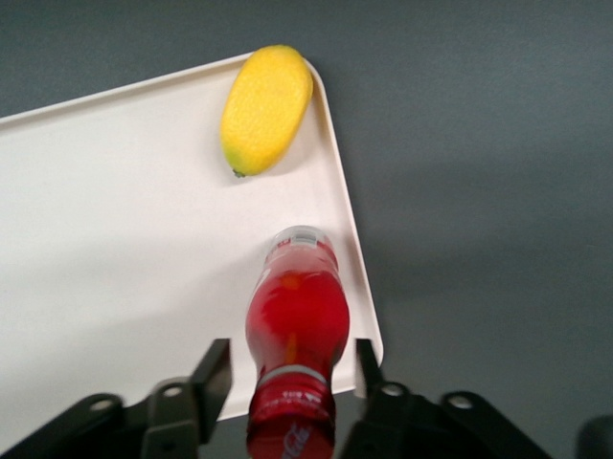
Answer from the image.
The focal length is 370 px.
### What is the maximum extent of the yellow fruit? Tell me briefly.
I'd put the yellow fruit at 88mm.

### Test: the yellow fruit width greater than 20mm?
Yes

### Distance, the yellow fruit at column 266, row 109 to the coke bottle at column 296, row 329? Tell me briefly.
That's roughly 135mm.

